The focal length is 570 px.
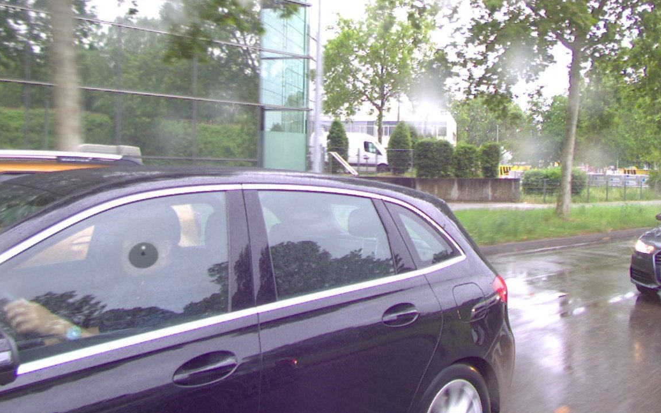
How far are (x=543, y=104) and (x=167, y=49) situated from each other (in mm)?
42774

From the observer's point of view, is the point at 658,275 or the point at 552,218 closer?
the point at 658,275

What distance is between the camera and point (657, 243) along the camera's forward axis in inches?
284

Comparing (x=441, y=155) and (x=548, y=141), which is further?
(x=548, y=141)

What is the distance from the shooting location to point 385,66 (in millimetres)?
40613

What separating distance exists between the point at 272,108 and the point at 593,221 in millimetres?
12167

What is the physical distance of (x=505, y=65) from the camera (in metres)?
20.3

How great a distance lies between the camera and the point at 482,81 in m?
18.0

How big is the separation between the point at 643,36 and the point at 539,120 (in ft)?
100

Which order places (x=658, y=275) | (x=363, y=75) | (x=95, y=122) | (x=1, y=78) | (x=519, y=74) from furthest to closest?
(x=363, y=75), (x=519, y=74), (x=95, y=122), (x=1, y=78), (x=658, y=275)

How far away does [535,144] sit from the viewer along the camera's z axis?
48.7 m

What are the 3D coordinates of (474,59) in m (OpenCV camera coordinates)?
(4.78, -4.69, 18.71)

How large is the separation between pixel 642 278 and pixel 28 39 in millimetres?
25201

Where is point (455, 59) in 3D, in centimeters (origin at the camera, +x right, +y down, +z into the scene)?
(389, -442, 1767)

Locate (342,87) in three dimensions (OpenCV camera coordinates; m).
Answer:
(0.94, -8.45, 41.96)

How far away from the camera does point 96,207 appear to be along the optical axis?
6.06ft

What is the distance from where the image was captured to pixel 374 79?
42508mm

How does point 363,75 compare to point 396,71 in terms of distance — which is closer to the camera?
point 396,71

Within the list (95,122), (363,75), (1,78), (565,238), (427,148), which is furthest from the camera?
(363,75)

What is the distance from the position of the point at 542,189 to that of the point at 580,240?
69.6 feet

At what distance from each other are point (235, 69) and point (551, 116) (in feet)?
100

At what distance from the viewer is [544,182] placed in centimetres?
3466

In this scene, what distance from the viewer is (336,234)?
148 inches
